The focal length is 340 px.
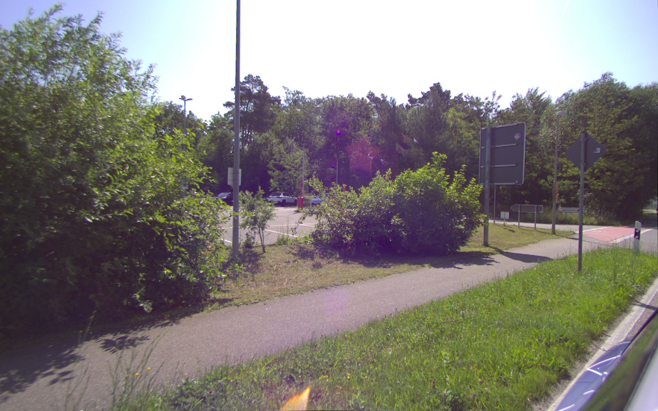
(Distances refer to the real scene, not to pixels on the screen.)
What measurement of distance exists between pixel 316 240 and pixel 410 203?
326 cm

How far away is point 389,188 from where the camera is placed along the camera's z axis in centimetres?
1149

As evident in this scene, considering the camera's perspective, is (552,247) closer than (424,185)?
No

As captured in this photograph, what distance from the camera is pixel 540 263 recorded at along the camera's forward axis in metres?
8.27

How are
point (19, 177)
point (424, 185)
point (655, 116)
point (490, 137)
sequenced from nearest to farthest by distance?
point (19, 177) < point (424, 185) < point (490, 137) < point (655, 116)

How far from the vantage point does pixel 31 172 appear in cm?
387

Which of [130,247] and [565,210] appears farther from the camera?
[565,210]

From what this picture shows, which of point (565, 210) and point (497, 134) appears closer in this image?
point (497, 134)

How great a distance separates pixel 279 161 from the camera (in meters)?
49.6

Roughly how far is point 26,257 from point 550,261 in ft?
34.0

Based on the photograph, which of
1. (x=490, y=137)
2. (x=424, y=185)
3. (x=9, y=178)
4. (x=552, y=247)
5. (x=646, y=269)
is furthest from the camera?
(x=490, y=137)

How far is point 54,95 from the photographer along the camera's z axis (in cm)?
435

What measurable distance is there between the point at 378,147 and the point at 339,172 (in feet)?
17.9

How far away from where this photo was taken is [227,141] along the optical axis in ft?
174

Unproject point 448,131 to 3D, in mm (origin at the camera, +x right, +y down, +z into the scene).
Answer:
(14951, -8179, 40953)

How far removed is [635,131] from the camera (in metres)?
33.4

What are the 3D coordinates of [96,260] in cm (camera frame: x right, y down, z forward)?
(-327, 82, 488)

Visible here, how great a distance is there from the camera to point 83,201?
4.30m

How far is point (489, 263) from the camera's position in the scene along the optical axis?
911 cm

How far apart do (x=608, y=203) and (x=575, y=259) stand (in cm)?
2780

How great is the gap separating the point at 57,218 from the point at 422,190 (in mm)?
9453

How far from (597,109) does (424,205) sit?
29582 millimetres

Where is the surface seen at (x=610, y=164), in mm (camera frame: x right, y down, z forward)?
(24665, -3040, 29348)
